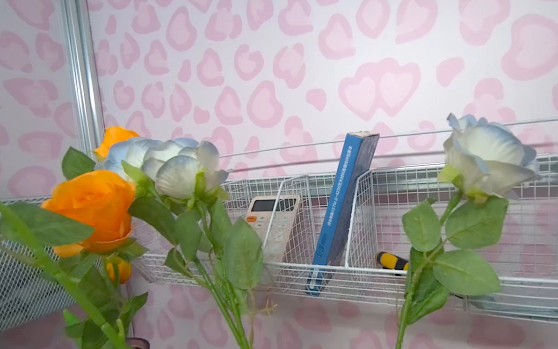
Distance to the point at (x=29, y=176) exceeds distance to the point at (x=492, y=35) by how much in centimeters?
26.8
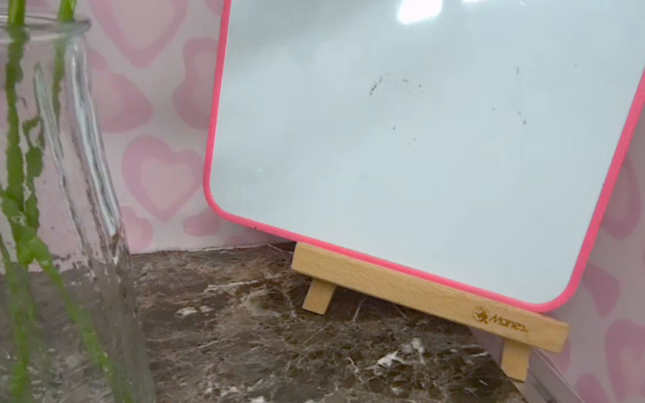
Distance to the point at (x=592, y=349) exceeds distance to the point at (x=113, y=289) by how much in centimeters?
14.4
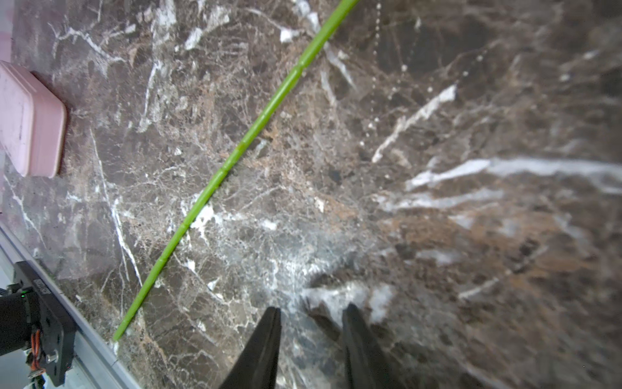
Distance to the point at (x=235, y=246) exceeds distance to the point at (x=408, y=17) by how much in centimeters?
4.3
